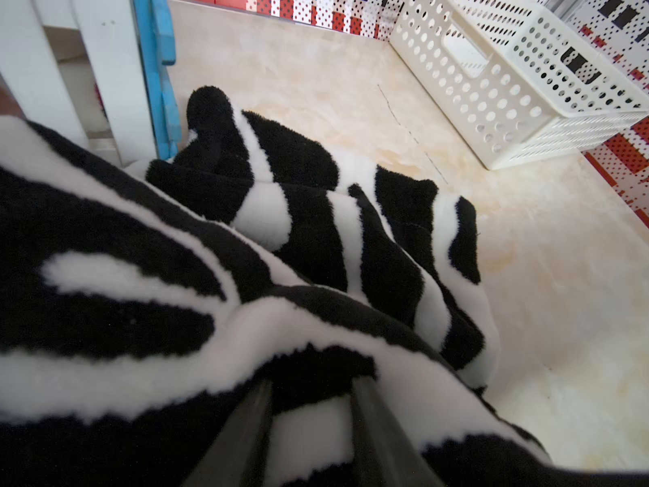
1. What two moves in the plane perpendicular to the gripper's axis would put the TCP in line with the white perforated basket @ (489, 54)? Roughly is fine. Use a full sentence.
To line the gripper up with the white perforated basket @ (489, 54) in its own frame, it should move 188 millimetres to the right and 121 millimetres up.
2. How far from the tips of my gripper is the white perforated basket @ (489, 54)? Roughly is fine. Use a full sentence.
The distance separating the white perforated basket from the fingertips is 350 millimetres.
